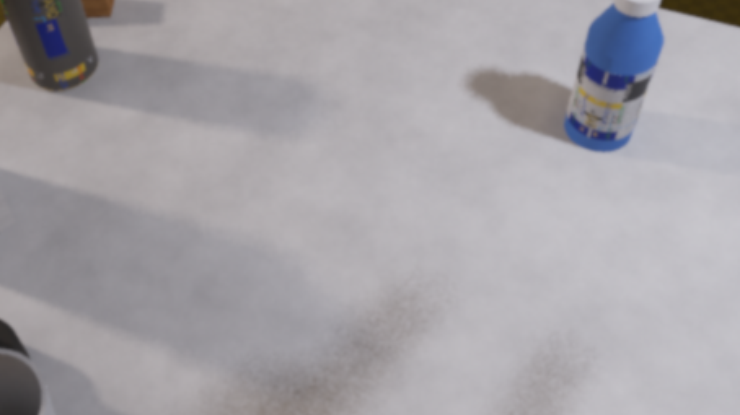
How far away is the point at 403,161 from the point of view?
2.490 feet

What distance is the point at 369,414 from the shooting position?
63.0 cm

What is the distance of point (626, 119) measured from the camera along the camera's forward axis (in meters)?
0.737

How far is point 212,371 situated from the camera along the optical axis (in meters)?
0.645

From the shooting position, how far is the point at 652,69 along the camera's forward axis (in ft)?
2.302

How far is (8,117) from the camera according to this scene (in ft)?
2.578

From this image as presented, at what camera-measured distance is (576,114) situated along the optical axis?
751mm
